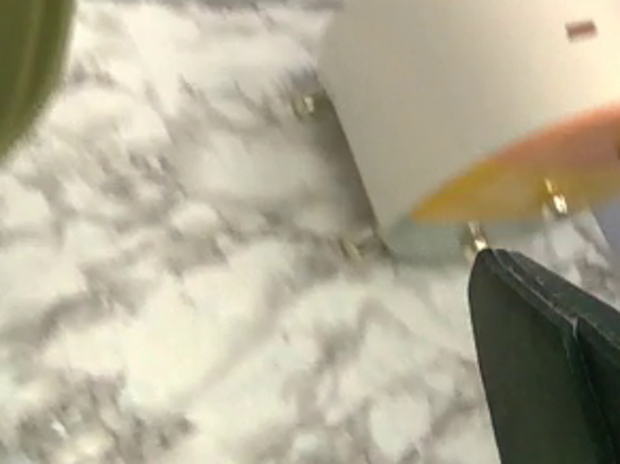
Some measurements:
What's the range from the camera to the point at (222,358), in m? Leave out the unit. 0.619
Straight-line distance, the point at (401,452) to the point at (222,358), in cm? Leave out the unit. 15.7
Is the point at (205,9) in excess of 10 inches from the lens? yep
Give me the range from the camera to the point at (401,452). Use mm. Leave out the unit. 683
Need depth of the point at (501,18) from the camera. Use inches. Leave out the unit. 23.6
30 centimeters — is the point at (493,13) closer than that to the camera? nope
